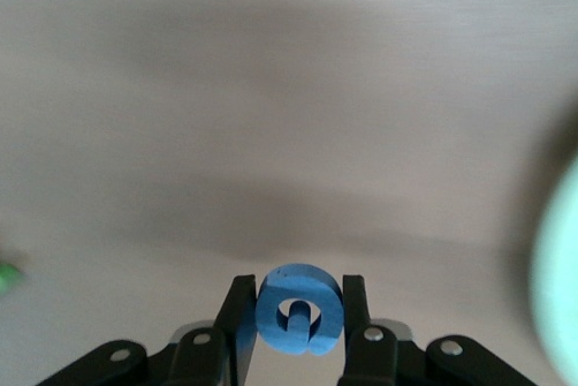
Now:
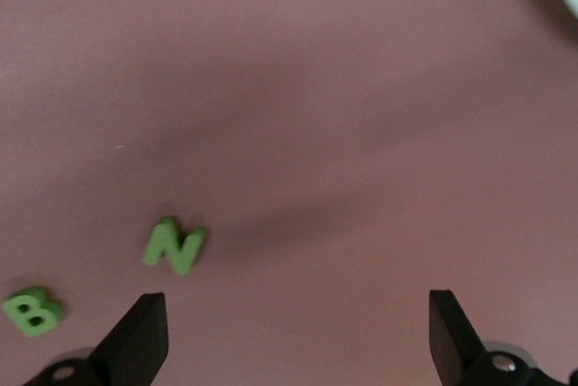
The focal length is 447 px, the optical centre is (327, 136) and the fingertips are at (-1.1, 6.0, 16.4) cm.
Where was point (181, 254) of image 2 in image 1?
out of view
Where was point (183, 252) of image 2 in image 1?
out of view
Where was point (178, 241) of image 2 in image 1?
out of view
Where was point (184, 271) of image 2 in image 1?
out of view
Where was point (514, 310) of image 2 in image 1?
out of view
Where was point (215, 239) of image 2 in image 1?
[29, 288]
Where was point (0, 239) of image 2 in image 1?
out of view
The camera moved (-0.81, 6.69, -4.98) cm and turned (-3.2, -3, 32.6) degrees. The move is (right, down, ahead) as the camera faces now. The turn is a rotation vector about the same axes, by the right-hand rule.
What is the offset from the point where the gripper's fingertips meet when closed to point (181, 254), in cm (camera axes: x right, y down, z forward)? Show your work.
In image 1: out of view, so can't triangulate
Estimated depth: about 28.4 cm
Right of the camera = (x - centre x) * depth / focal length = (181 - 327) * 28.4 / 447 = -9.3 cm
Down from the camera = (y - centre y) * depth / focal length = (254 - 136) * 28.4 / 447 = 7.5 cm
From the fingertips = (right, down, depth) - fingertips = (-9.3, 7.5, 28.4) - (-1.1, 6.0, 16.4) = (-8.2, 1.5, 12.0) cm
Would the fingertips close on that exact spot? no
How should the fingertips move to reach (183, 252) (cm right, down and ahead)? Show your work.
In image 1: out of view, so can't triangulate
Estimated depth: about 28.4 cm
Right of the camera = (x - centre x) * depth / focal length = (183 - 327) * 28.4 / 447 = -9.1 cm
Down from the camera = (y - centre y) * depth / focal length = (252 - 136) * 28.4 / 447 = 7.4 cm
From the fingertips = (right, down, depth) - fingertips = (-9.1, 7.4, 28.4) - (-1.1, 6.0, 16.4) = (-8.0, 1.4, 12.0) cm
Would the fingertips close on that exact spot? no
